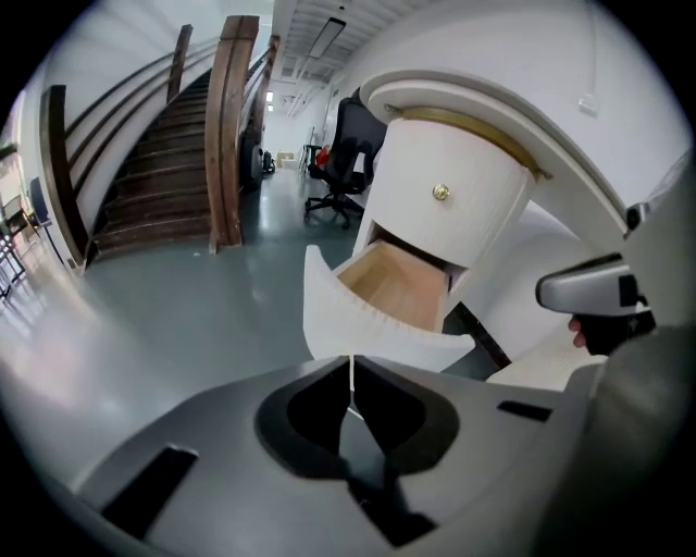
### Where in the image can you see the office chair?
<342, 151>

